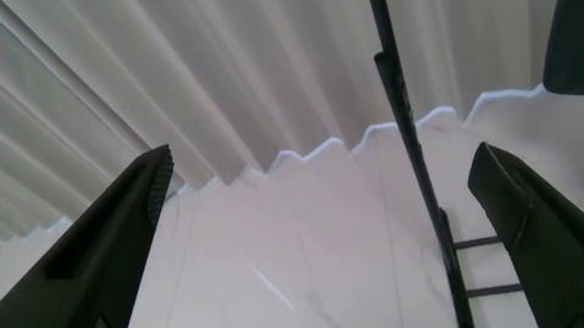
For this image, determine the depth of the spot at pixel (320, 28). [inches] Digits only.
48.6
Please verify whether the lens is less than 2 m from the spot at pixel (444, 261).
yes
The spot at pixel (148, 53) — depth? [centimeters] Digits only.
125.4
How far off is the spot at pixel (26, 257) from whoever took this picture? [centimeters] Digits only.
187.4
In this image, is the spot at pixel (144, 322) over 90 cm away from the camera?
yes
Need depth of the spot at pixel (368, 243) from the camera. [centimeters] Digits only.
124.0
